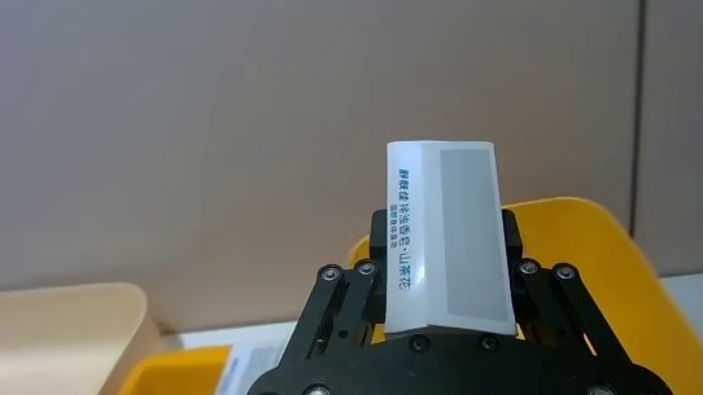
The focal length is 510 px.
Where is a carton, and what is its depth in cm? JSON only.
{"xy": [444, 231], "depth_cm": 14.8}
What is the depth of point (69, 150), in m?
0.41
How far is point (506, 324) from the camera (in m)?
0.13
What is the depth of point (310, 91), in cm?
37.8
